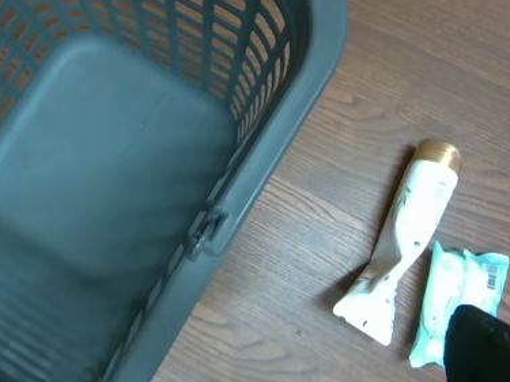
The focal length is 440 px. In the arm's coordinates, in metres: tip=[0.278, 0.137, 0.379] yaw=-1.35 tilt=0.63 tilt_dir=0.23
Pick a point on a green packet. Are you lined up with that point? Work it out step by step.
Green packet: pixel (467, 273)
Spot straight below the gripper: (207, 287)
Gap right in the picture ≈ 0.256 m
Gap up in the picture ≈ -0.003 m
Picture right, in the arm's axes = (cos(yaw), sin(yaw)) = (cos(-1.35), sin(-1.35)) = (0.219, -0.976)
Picture up, in the arm's axes = (-sin(yaw), cos(yaw)) = (0.976, 0.219)
Move = gap right · picture right + gap up · picture up = 0.256 · (0.219, -0.976) + (-0.003) · (0.976, 0.219) = (0.053, -0.251) m
Target = tip + move = (0.278, 0.137) + (0.053, -0.251) = (0.331, -0.114) m
Distance to move = √(0.053² + (-0.251)²) = 0.257 m
Lined up (within 0.02 m)? 0.257 ≥ 0.02, so no
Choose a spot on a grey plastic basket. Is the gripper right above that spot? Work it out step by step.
Grey plastic basket: pixel (140, 37)
Spot straight below the gripper: (207, 287)
Gap right in the picture ≈ -0.073 m
Gap up in the picture ≈ 0.233 m
Picture right, in the arm's axes = (cos(yaw), sin(yaw)) = (cos(-1.35), sin(-1.35)) = (0.219, -0.976)
Picture up, in the arm's axes = (-sin(yaw), cos(yaw)) = (0.976, 0.219)
Move = gap right · picture right + gap up · picture up = -0.073 · (0.219, -0.976) + 0.233 · (0.976, 0.219) = (0.211, 0.122) m
Target = tip + move = (0.278, 0.137) + (0.211, 0.122) = (0.489, 0.259) m
Distance to move = √(0.211² + 0.122²) = 0.244 m
Lined up (within 0.02 m)? 0.244 ≥ 0.02, so no
